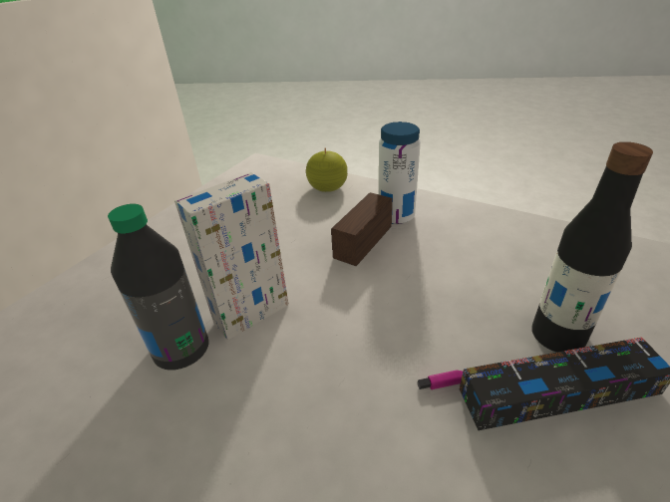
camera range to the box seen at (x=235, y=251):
458 mm.
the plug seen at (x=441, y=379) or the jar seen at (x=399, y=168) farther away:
The jar.
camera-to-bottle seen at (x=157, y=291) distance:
414 mm.
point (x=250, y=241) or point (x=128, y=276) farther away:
Point (x=250, y=241).
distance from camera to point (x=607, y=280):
402 mm.
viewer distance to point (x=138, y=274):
401 mm.
